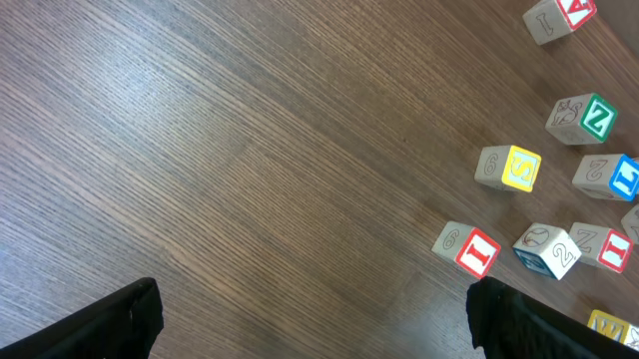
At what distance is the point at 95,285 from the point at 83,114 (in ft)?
0.366

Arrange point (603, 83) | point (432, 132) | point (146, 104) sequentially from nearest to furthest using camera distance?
point (146, 104), point (432, 132), point (603, 83)

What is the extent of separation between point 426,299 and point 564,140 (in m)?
0.184

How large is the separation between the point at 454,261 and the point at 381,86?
0.141 metres

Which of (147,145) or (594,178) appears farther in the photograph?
(594,178)

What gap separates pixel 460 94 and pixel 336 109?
10.6cm

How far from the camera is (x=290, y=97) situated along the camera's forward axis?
9.18 inches

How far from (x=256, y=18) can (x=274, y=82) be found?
0.046 meters

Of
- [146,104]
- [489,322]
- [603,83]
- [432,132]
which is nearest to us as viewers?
[489,322]

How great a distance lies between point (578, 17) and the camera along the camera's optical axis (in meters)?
0.247

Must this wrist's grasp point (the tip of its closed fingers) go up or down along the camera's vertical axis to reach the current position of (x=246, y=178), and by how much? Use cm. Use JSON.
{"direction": "up", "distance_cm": 3.5}

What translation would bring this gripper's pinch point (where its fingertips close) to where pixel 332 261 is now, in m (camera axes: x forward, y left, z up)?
(0.149, -0.010, -0.028)

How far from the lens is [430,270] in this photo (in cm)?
26.3

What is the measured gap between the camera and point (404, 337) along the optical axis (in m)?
0.260

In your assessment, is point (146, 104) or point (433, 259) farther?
point (433, 259)

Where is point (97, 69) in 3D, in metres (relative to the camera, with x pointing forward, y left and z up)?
(0.206, 0.143, 0.071)

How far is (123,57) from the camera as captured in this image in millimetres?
209

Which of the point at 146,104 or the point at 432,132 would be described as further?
the point at 432,132

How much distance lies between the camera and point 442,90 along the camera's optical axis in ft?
0.851

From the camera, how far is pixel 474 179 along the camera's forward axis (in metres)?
0.269

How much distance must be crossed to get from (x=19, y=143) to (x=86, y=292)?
10.3cm

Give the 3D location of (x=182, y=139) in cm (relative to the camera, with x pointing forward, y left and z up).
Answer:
(21.8, 9.4, 2.8)

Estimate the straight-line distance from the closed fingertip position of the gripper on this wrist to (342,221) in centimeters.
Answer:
15.1

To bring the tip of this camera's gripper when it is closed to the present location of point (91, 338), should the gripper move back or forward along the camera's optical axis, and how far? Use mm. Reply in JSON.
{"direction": "back", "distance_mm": 28}

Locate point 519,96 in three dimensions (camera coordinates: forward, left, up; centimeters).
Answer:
(27.6, -17.1, 7.2)

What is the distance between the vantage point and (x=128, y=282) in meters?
0.214

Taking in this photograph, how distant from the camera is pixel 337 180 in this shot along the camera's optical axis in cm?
24.3
